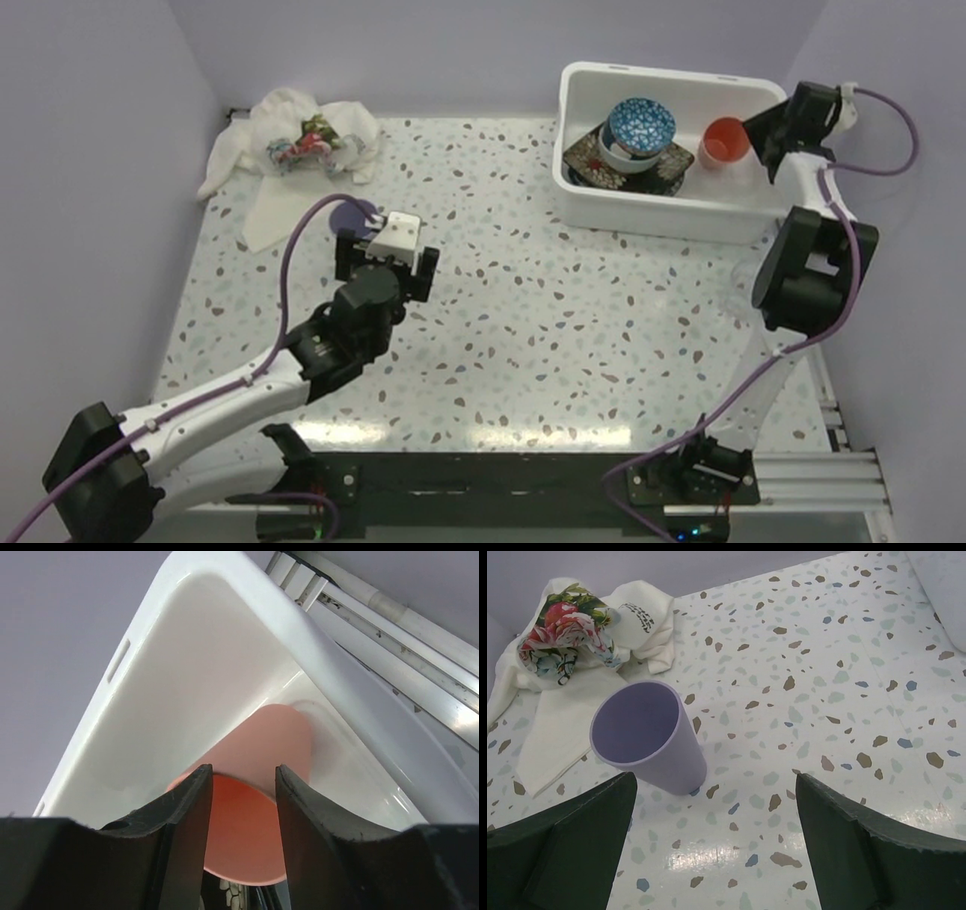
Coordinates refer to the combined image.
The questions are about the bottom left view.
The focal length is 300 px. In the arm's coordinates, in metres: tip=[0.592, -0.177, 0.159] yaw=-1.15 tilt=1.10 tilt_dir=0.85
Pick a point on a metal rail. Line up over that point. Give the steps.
Metal rail: at (388, 648)
Where the gripper would land: (255, 769)
Offset right in the image ~ 0.035 m
Offset up in the image ~ 0.102 m
Image right, in the arm's axes = (cos(yaw), sin(yaw)) = (cos(-1.15), sin(-1.15)) = (0.408, -0.913)
Image up, in the arm's axes = (-sin(yaw), cos(yaw)) = (0.913, 0.408)
Move = offset right * image right + offset up * image up = 0.035 * (0.408, -0.913) + 0.102 * (0.913, 0.408) = (0.107, 0.010) m
New position = tip + move = (0.592, -0.177) + (0.107, 0.010) = (0.699, -0.167) m
Length of the move = sqrt(0.107**2 + 0.010**2) = 0.107 m
Lined up to begin with (within 0.02 m)? 0.107 >= 0.02, so no
